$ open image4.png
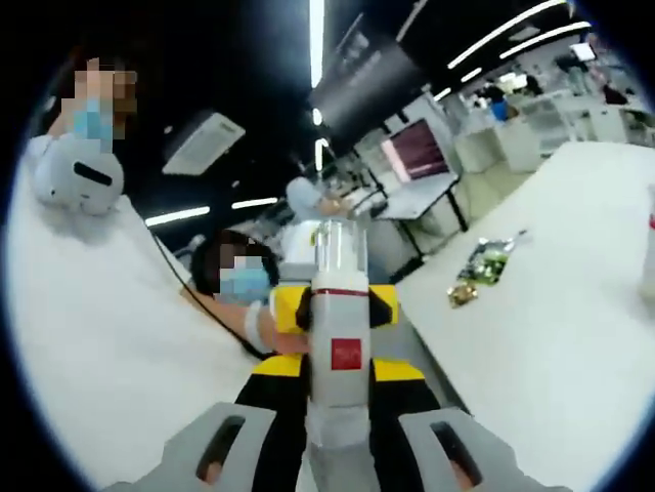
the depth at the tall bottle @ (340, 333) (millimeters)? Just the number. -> 95
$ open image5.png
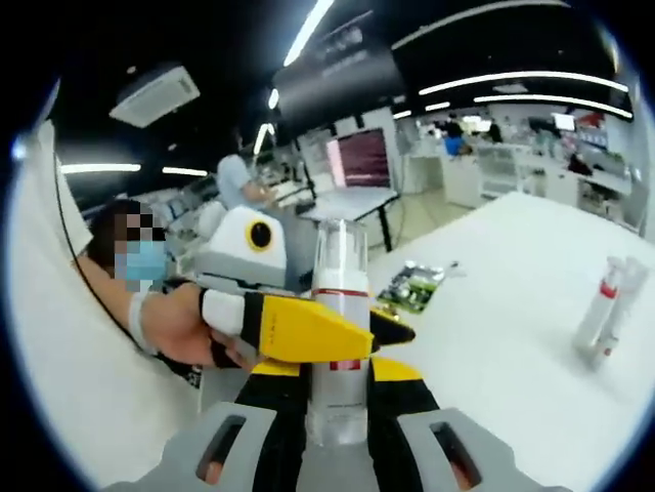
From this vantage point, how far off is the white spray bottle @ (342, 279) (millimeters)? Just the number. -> 101
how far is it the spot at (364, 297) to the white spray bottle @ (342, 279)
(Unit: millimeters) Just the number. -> 14
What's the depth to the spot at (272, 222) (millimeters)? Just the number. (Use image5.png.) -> 182
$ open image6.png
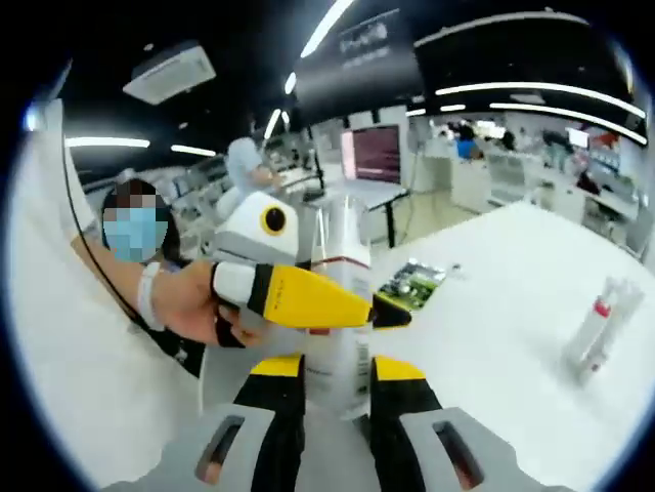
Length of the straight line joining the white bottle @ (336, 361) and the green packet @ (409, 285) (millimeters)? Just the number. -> 421
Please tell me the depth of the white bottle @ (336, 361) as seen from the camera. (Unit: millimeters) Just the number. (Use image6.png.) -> 91
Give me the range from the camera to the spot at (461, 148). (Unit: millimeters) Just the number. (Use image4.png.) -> 2726
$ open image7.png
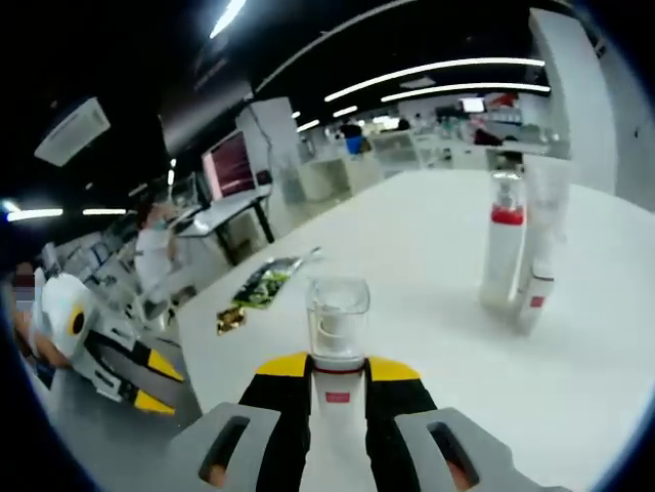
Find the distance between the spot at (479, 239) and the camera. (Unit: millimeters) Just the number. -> 359
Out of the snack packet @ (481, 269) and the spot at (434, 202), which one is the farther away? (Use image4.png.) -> spot at (434, 202)
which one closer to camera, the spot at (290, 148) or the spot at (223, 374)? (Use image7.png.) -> spot at (223, 374)
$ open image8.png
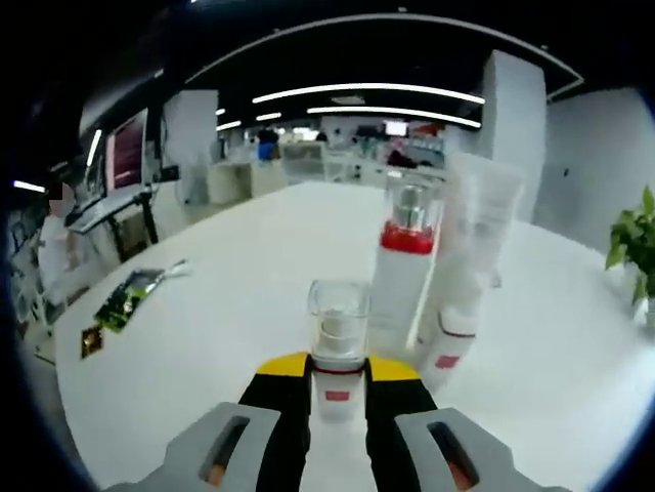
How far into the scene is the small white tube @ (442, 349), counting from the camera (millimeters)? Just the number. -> 128
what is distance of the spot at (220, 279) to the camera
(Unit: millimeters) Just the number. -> 299
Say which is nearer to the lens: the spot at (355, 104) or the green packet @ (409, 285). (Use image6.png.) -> green packet @ (409, 285)
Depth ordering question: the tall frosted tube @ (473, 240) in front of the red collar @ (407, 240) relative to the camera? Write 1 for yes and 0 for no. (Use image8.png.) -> 1
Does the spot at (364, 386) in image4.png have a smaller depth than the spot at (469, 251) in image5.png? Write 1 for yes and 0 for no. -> 1
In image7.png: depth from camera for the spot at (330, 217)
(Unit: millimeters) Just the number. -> 669
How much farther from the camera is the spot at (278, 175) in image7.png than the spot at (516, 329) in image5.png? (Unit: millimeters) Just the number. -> 3681
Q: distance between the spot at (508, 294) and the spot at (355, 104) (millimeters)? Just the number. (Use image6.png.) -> 713
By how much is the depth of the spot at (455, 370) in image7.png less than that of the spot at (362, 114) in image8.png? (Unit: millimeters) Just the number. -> 4035
